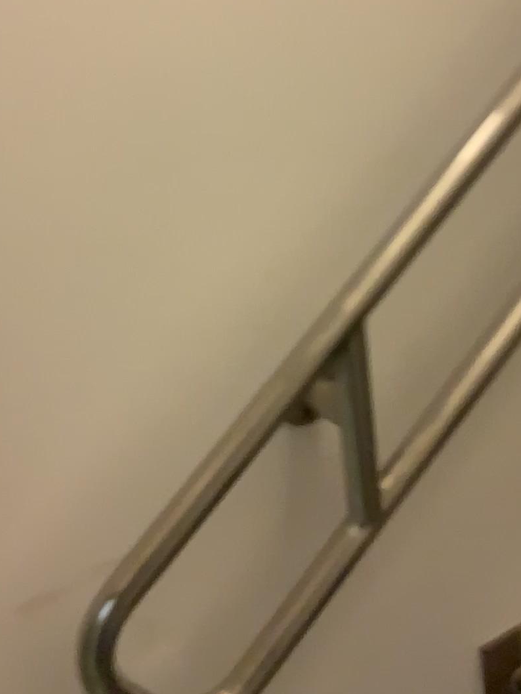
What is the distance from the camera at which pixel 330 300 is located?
953 millimetres

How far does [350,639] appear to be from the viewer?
1188mm

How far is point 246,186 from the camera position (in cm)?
94

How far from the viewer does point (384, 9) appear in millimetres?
955

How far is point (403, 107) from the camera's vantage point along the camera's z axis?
1002 millimetres

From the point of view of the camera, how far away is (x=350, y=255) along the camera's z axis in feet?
3.35

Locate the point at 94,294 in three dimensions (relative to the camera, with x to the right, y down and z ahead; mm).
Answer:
(-140, -44, 890)

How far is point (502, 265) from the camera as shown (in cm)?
114

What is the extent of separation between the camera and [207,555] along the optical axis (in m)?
1.05

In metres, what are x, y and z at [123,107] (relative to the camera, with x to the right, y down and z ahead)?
(-0.11, -0.19, 0.85)

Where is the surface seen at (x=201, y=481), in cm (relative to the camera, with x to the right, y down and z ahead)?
(-5, 11, 91)

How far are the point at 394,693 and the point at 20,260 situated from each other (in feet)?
2.33

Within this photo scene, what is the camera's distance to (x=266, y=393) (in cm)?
92

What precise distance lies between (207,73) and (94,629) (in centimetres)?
51
